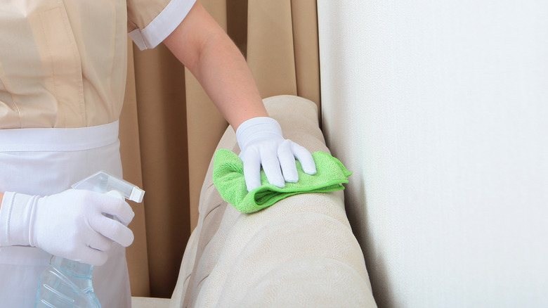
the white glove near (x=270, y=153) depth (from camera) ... 120.4 cm
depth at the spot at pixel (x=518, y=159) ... 64.8 cm
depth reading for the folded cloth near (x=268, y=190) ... 110.7 cm
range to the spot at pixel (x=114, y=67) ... 139.4 cm
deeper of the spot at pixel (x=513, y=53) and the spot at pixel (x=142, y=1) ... the spot at pixel (x=142, y=1)
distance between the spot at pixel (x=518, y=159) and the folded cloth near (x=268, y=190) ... 52.2 cm
